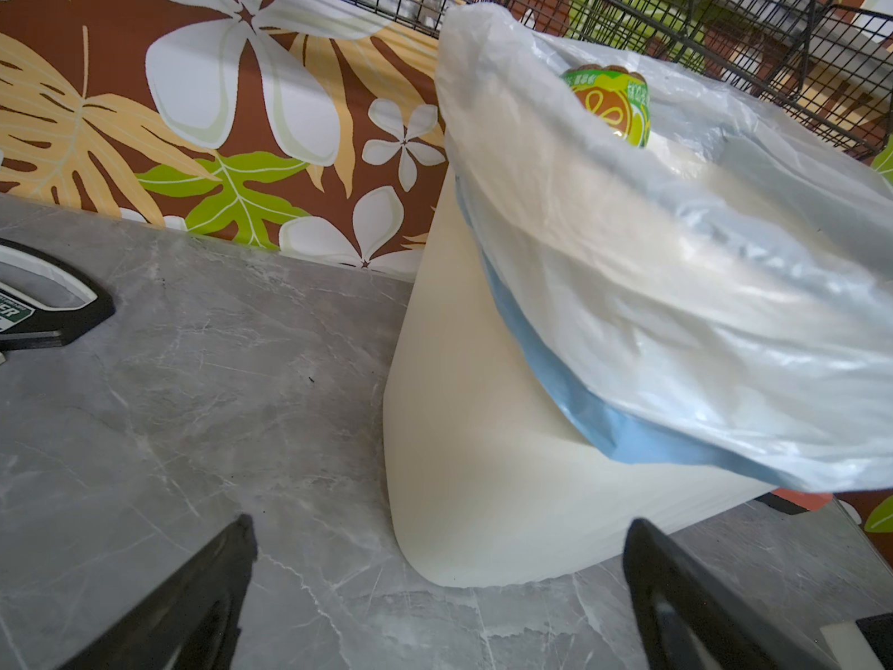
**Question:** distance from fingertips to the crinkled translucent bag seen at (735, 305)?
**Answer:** Roughly 8.3 cm

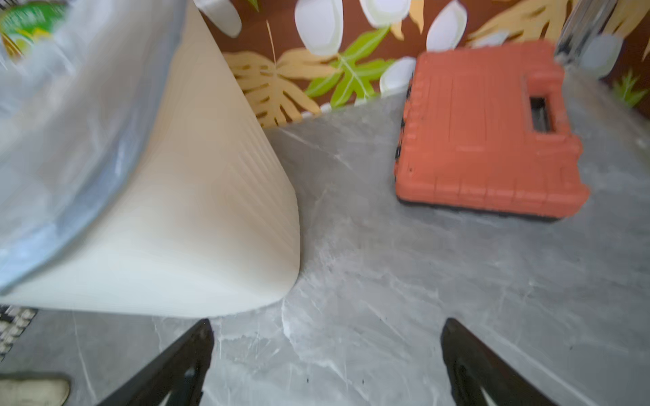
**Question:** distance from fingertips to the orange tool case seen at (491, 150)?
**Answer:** Roughly 29.4 cm

